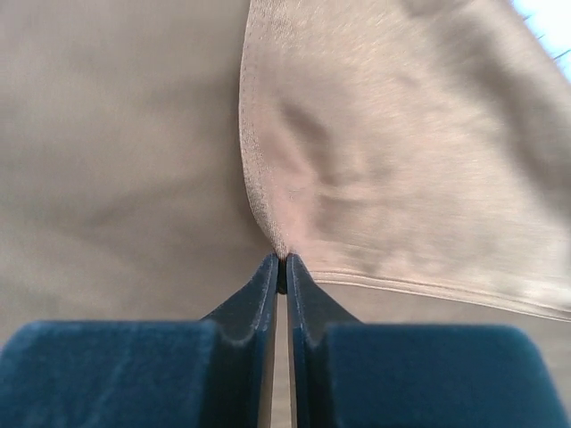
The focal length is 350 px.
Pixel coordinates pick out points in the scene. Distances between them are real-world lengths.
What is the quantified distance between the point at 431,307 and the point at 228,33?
0.502 ft

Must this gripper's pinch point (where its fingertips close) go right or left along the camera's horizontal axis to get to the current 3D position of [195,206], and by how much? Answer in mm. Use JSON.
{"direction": "left", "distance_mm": 41}

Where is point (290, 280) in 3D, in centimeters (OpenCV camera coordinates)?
(0.1, 2.0, 11.1)

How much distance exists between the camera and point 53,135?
149mm

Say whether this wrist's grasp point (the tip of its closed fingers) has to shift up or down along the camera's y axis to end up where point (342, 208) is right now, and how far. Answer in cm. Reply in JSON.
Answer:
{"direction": "up", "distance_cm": 2.3}

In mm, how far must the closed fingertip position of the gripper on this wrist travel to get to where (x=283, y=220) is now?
18

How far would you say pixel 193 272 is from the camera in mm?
176

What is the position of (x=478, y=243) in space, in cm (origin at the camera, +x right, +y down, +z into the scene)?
(8.7, 1.2, 15.7)

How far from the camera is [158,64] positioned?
0.143 meters

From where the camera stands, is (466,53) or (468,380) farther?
(466,53)

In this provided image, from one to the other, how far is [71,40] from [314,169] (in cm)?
11.0

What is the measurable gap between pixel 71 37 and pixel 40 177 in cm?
6.2

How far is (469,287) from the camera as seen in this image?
0.541ft

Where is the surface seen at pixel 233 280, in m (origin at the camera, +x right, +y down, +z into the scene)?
(-0.027, 0.032, 0.179)

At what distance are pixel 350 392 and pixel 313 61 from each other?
0.414 feet

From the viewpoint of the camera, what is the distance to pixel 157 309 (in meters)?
0.183

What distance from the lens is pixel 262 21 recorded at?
0.440 feet

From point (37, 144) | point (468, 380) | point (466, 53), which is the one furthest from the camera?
point (37, 144)

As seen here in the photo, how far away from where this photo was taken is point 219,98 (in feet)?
0.487

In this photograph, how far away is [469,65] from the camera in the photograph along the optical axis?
0.132 meters

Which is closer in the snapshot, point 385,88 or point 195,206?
point 385,88

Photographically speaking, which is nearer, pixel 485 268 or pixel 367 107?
pixel 367 107

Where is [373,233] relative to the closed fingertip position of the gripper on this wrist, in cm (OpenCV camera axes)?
(4.0, -1.2, 0.4)

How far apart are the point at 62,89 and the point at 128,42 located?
3.4cm

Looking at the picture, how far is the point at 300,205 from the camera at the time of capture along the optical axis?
15.1cm

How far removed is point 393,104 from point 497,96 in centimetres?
4.1

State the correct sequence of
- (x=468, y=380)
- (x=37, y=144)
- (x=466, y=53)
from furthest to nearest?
(x=37, y=144), (x=466, y=53), (x=468, y=380)
